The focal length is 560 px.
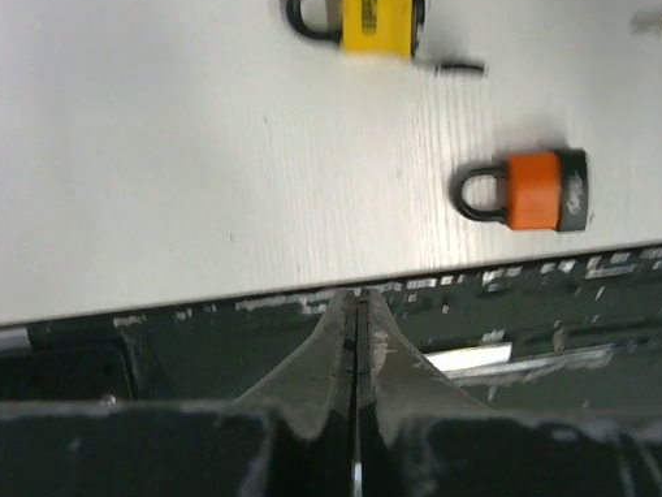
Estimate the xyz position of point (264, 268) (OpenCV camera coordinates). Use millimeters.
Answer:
(-37, 11, 323)

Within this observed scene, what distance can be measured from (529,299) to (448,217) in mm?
74

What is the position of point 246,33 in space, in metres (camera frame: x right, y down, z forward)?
(-0.043, -0.111, 0.290)

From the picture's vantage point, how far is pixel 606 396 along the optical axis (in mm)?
354

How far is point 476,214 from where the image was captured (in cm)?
31.6

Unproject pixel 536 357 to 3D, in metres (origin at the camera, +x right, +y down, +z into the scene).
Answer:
(0.128, 0.068, 0.345)

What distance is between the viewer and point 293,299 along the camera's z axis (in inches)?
12.90

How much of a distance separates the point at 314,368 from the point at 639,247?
0.306 metres

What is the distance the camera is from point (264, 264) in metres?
0.323

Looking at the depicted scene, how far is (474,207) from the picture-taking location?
0.320 meters

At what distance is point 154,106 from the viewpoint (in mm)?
297

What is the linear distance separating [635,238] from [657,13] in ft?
0.426

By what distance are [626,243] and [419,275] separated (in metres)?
0.129

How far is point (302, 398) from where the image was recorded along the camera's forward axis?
0.082m

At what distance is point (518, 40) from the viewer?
29.7 cm

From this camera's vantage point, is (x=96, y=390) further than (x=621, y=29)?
Yes

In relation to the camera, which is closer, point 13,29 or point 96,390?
point 13,29

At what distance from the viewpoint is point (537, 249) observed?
1.079 ft

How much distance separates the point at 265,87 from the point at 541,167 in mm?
155

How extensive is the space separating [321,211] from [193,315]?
95 millimetres

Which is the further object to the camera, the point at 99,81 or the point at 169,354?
the point at 169,354
